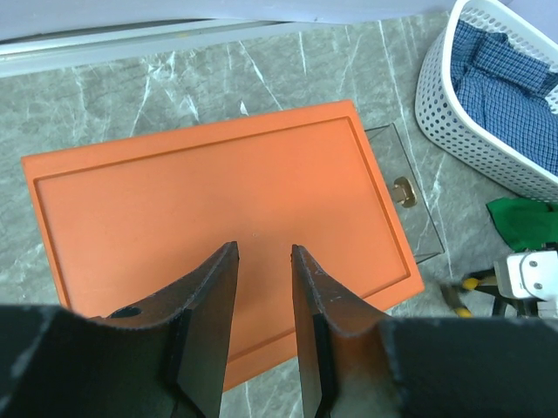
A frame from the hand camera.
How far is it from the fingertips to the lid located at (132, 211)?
10 cm.
